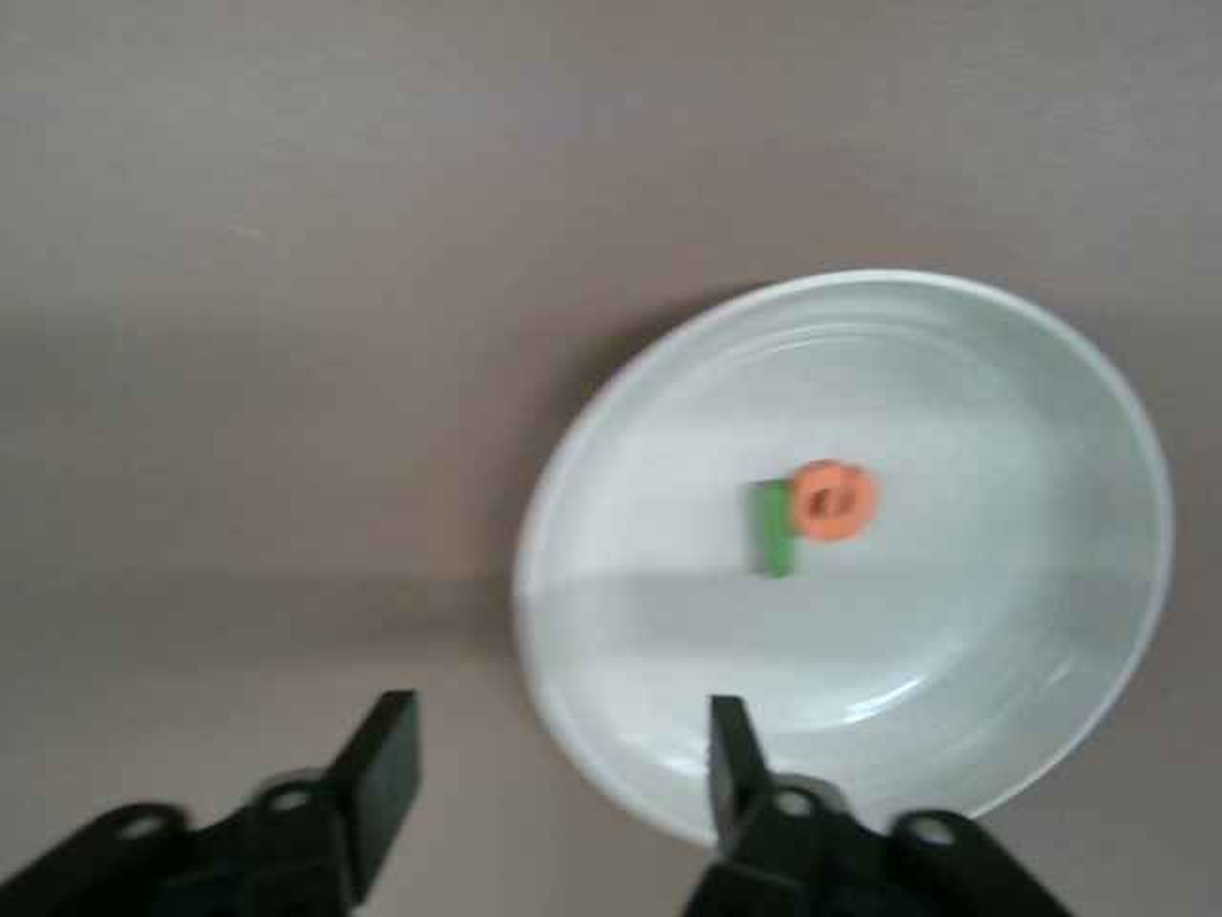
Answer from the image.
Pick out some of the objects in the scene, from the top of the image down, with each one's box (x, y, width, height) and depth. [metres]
white plate: [514, 271, 658, 571], 0.244 m
orange round toy: [790, 460, 86, 81], 0.228 m
green plastic piece: [754, 480, 42, 97], 0.232 m

